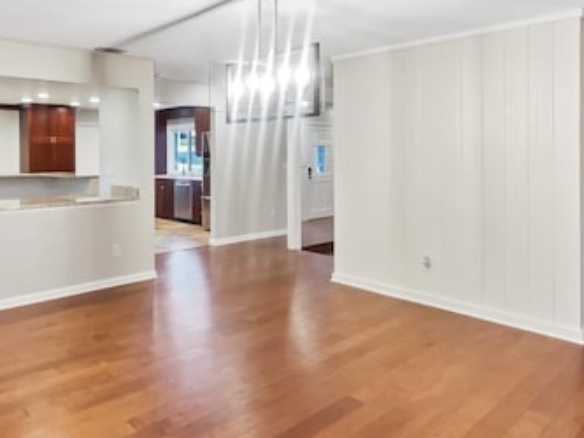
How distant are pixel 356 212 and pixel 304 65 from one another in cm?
233

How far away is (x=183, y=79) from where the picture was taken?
6.59 meters

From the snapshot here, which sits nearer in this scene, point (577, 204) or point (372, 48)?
point (577, 204)

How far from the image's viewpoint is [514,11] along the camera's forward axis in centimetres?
348

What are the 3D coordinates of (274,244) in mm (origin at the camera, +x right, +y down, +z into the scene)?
(-293, 354, 7442)

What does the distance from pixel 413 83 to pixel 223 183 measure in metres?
3.69

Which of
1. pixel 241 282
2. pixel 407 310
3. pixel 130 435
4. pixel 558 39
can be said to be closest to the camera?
pixel 130 435

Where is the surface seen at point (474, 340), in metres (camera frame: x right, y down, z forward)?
(1.30, 0.87, 3.75)

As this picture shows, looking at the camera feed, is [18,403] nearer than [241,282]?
Yes

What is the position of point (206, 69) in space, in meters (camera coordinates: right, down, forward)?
(-1.04, -1.80, 5.72)

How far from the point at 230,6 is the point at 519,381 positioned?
117 inches

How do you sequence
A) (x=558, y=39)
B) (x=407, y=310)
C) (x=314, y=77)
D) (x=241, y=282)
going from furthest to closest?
(x=241, y=282) > (x=407, y=310) > (x=558, y=39) > (x=314, y=77)

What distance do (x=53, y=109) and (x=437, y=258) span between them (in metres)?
5.67

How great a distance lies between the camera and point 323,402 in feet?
9.18

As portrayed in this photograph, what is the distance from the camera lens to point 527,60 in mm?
3771

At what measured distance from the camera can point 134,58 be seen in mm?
4938

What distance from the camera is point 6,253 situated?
4.24m

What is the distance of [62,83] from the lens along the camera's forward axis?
4491 millimetres

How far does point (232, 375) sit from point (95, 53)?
3.42 meters

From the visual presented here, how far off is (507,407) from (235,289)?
2812mm

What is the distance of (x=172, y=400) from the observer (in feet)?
9.08

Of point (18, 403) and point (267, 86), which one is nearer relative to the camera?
point (18, 403)

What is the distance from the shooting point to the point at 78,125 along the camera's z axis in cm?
778
